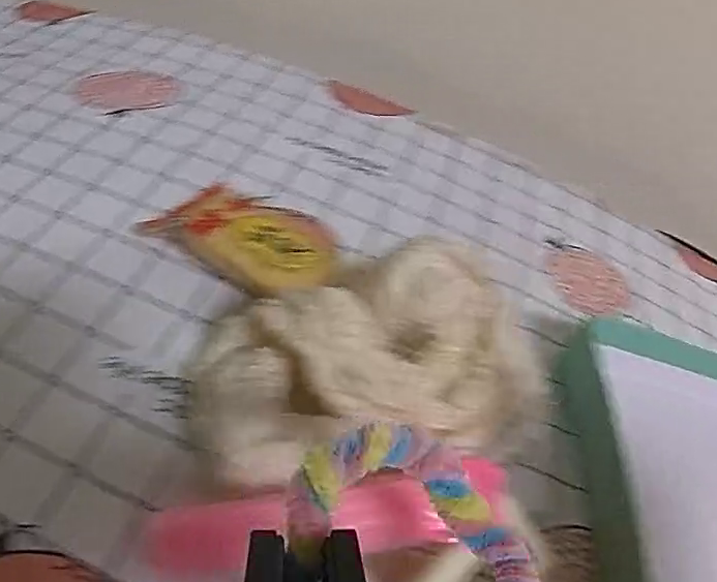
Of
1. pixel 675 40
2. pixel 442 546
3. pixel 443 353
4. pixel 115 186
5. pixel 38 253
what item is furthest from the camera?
pixel 675 40

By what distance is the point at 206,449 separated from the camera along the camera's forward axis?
0.217 metres

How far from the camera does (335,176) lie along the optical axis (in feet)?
1.238

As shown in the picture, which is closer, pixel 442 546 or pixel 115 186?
pixel 442 546

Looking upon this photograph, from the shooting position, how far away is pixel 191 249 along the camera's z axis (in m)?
0.294

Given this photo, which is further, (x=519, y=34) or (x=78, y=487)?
(x=519, y=34)

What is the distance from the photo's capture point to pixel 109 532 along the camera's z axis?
0.600 ft

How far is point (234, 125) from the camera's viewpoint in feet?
1.284

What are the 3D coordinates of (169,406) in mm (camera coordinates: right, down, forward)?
(-70, 42, 226)

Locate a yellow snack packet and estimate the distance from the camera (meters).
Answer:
(257, 236), 0.273 meters

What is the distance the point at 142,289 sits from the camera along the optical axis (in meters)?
0.265

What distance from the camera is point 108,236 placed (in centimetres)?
28.5

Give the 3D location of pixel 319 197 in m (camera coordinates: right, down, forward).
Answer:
(-0.021, -0.053, 0.355)

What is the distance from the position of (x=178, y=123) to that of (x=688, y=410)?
1.127 feet

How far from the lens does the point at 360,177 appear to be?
383 mm

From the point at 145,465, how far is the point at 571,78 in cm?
43.0

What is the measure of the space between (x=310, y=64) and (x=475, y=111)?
140mm

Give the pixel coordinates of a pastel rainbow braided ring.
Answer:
[443, 504]
